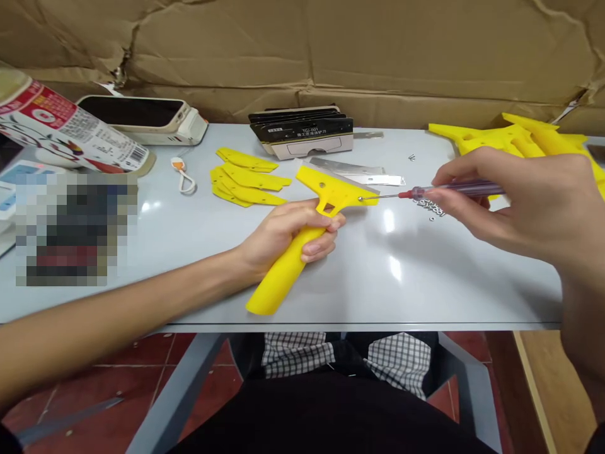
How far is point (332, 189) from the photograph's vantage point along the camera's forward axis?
202 millimetres

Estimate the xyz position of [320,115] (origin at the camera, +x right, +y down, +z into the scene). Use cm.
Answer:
(2.3, -17.8, 24.4)

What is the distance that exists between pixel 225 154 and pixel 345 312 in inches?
13.12

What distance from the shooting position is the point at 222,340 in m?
0.467

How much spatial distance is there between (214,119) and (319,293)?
1.319 ft

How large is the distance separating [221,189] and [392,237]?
0.814 ft

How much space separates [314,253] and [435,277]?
0.152 m

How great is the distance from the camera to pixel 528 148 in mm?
218

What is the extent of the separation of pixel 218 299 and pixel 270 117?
0.921 feet

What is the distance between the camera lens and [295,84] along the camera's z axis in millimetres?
296

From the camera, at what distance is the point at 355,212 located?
258 millimetres

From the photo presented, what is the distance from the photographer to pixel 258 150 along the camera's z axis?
337 mm

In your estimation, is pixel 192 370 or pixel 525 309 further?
pixel 192 370

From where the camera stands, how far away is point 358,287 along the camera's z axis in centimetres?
22.5

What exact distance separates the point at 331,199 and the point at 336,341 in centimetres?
46.5

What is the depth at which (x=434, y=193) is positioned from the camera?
12.4cm

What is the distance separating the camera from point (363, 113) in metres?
0.309

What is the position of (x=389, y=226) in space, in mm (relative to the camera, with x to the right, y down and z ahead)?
(114, -1, 245)

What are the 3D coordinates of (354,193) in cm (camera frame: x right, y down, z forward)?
(5.7, -4.7, 21.0)

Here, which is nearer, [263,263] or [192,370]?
[263,263]
